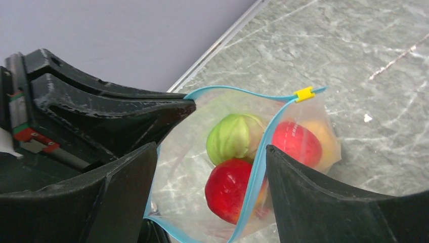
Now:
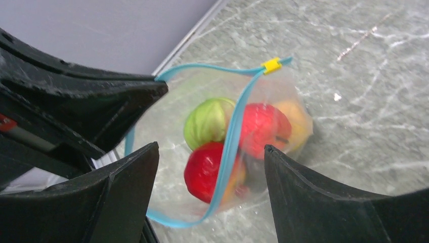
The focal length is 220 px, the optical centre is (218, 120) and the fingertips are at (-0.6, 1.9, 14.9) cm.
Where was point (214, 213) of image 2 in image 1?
[239, 236]
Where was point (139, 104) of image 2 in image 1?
[168, 122]
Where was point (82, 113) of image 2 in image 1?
[114, 130]
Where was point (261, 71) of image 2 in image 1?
[294, 99]
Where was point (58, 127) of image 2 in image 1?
[93, 146]
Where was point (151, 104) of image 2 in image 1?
[179, 121]
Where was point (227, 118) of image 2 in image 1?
[252, 136]
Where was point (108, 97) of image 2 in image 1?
[139, 116]
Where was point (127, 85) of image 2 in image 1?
[158, 104]
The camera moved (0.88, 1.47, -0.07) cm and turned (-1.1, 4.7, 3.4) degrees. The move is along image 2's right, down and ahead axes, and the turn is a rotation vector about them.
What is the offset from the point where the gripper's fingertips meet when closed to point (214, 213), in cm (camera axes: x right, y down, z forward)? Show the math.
Match in image 1: (239, 236)
Lens distortion: small
With the camera's turn undone = (239, 236) rotated by (1.1, -4.7, -3.4) degrees = (227, 229)
Disparity in y = 229 - 213 = 16 px
Pixels from centre = 229 - 120 = 109 px
Depth = (focal length * move down - pixels from centre * move ahead) / disparity = (220 * 1.47 - 109 * (-0.07)) / 16 = (323.4 - (-7.63)) / 16 = 331.03 / 16 = 20.7 cm
Right of the camera = (x - centre x) * depth / focal length = (214 - 218) * 20.7 / 220 = -0.4 cm
Down from the camera = (y - centre y) * depth / focal length = (213 - 120) * 20.7 / 220 = 8.8 cm
From the fingertips = (right, down, depth) - fingertips = (-0.4, 8.8, 20.7) - (-0.6, 1.9, 14.9) = (0.2, 6.9, 5.8) cm
Would the fingertips close on that exact spot? no
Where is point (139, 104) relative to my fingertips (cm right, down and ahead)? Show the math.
Match in image 1: (168, 122)
Lens distortion: small
With the camera's turn undone = (168, 122) rotated by (1.1, -4.7, -3.4) degrees = (149, 121)
Disparity in y = 121 - 104 = 17 px
Pixels from centre = 121 - 120 = 1 px
Depth = (focal length * move down - pixels from centre * move ahead) / disparity = (220 * 1.47 - 1 * (-0.07)) / 17 = (323.4 - (-0.07)) / 17 = 323.47 / 17 = 19.0 cm
Right of the camera = (x - centre x) * depth / focal length = (139 - 218) * 19.0 / 220 = -6.8 cm
Down from the camera = (y - centre y) * depth / focal length = (104 - 120) * 19.0 / 220 = -1.4 cm
From the fingertips = (right, down, depth) - fingertips = (-6.8, -1.4, 19.0) - (-0.6, 1.9, 14.9) = (-6.2, -3.3, 4.1) cm
Would the fingertips close on that exact spot? no
